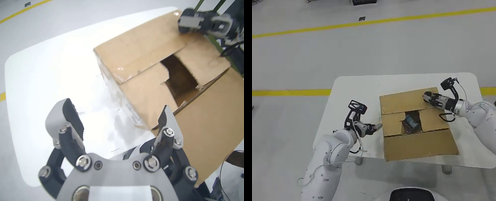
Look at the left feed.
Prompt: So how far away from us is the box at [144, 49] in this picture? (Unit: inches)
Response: Somewhere near 8.9 in.

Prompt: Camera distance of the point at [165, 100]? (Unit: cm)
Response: Approximately 20.6 cm.

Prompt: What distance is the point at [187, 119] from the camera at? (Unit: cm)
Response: Looks like 19.3 cm.

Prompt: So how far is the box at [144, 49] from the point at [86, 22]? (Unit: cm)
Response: Close to 55.3 cm.

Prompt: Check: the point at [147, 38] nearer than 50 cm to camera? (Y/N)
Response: Y

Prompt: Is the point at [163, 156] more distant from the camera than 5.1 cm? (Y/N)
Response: Y

